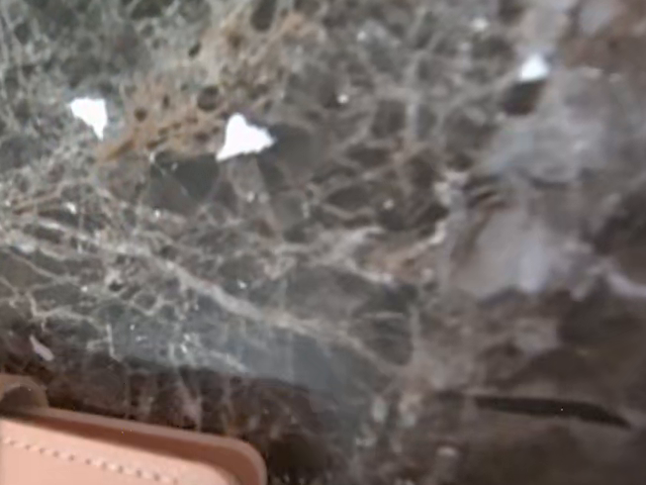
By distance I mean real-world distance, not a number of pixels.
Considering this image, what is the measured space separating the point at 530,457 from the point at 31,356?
3.28 inches

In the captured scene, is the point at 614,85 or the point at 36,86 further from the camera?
the point at 36,86

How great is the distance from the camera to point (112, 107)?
0.111m

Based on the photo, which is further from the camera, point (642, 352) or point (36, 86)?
point (36, 86)

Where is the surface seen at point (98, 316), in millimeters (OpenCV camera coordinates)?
(-39, 12, 111)

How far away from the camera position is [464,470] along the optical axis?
0.097 m

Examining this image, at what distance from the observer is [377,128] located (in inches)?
3.96

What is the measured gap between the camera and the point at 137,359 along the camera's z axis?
0.109 metres

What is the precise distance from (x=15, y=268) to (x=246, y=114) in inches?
2.01

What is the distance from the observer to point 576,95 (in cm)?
9.5

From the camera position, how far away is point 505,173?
0.317ft

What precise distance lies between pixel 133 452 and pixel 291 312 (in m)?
0.031

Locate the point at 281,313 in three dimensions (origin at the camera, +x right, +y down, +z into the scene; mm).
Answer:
(-7, 10, 103)

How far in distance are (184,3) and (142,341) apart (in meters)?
0.051

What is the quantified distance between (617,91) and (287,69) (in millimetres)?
41

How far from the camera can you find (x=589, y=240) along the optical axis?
0.094 meters

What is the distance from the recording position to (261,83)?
4.11 inches

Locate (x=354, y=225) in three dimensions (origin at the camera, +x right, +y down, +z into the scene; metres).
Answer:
(0.003, -0.002, 0.101)

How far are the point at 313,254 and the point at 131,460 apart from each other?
3.9 cm

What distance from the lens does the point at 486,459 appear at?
0.316ft
